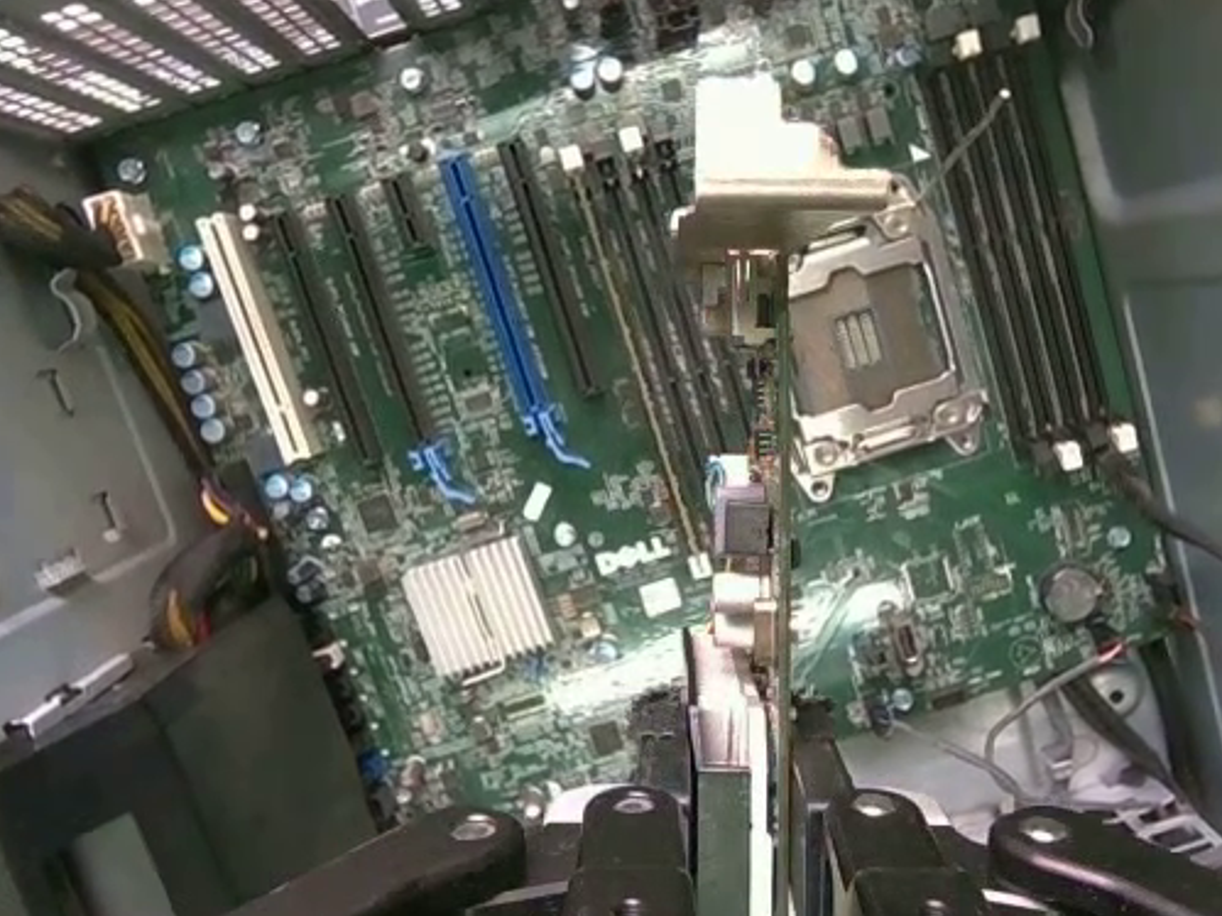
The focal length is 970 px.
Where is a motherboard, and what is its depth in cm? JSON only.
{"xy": [427, 300], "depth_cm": 33.4}
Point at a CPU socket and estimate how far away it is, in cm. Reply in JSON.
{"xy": [885, 356], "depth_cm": 34.1}
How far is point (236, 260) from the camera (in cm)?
31.5
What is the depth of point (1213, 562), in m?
0.331
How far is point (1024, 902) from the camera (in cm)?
9.9
